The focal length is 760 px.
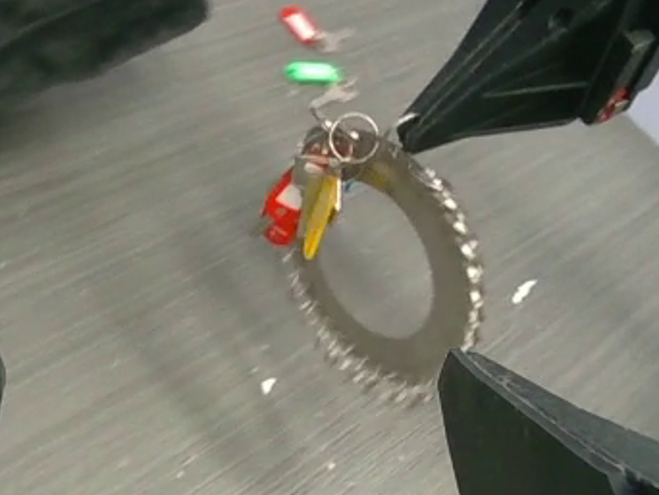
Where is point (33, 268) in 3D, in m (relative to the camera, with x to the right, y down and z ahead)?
(-0.188, 0.013, 0.461)

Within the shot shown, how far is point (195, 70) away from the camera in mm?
611

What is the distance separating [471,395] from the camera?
0.134m

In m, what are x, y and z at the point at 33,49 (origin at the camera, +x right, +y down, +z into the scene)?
(-0.169, -0.114, 0.417)

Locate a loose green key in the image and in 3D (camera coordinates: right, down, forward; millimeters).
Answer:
(311, 72), at (-17, -150, 657)

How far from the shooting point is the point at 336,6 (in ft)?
2.382

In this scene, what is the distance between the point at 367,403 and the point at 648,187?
0.398 metres

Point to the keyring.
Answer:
(399,280)

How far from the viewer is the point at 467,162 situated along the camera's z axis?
0.671 m

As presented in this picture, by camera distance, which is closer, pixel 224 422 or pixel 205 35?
pixel 224 422

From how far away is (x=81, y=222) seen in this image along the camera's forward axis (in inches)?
19.42

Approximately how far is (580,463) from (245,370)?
1.309ft

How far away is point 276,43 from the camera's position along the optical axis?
66.6 centimetres

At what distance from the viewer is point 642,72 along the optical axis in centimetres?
33.3

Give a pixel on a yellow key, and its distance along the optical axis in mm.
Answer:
[320, 214], 386 mm

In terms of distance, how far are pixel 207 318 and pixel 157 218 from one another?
8.3 cm

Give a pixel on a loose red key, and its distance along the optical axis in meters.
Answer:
[299, 24], 0.686 meters

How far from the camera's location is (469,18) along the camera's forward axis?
0.795 m

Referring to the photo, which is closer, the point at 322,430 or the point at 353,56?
the point at 322,430

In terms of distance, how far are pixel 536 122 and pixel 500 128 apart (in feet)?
0.059

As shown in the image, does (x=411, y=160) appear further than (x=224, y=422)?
No
